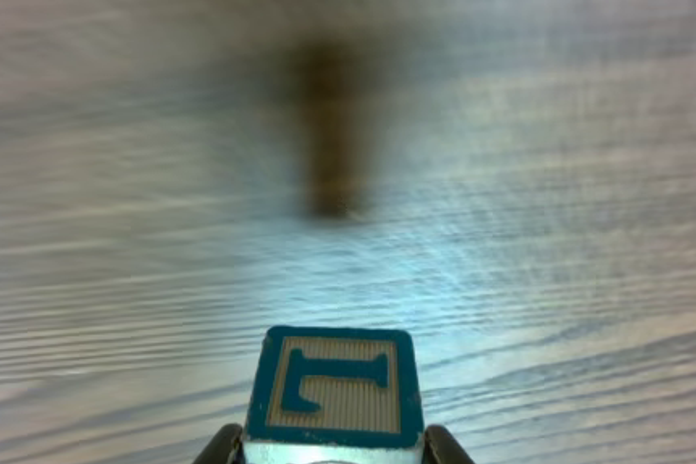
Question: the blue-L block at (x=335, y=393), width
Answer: about 3.0 centimeters

